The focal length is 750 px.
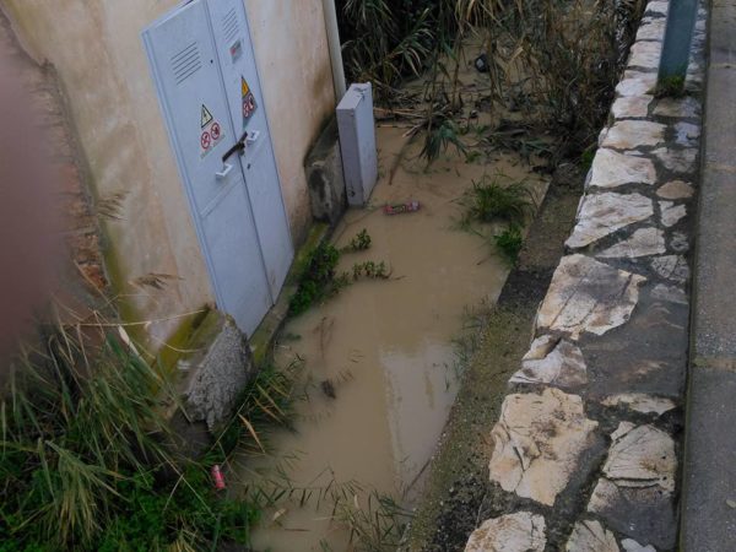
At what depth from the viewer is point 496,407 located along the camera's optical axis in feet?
12.5

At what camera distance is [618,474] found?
2.20 m

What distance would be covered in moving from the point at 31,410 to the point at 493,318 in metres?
2.54

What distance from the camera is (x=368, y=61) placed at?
677 centimetres

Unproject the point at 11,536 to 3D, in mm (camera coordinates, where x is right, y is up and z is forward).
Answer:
(-1372, -1004, 2898)

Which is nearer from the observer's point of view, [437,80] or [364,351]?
[364,351]

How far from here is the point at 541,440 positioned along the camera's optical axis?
7.68 feet

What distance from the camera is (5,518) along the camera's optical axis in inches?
114

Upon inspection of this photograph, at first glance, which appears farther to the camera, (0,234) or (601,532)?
(0,234)

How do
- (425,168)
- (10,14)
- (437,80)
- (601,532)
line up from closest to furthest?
(601,532)
(10,14)
(425,168)
(437,80)

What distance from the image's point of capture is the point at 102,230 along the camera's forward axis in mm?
2936

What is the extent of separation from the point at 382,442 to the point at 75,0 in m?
2.49

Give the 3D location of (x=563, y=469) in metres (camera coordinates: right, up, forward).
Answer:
(0.59, -0.58, 2.26)

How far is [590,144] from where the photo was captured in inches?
219

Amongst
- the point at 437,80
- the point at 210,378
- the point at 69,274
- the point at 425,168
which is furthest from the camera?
the point at 437,80

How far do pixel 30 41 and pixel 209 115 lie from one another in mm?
1234

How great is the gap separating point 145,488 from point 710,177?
2609mm

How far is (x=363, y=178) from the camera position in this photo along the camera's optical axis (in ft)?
18.3

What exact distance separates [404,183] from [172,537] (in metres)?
3.48

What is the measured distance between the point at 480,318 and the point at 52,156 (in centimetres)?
269

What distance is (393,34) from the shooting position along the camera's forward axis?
686 cm

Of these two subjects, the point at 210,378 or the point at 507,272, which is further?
the point at 507,272

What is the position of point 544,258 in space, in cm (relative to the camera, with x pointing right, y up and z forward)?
(110, 11, 469)
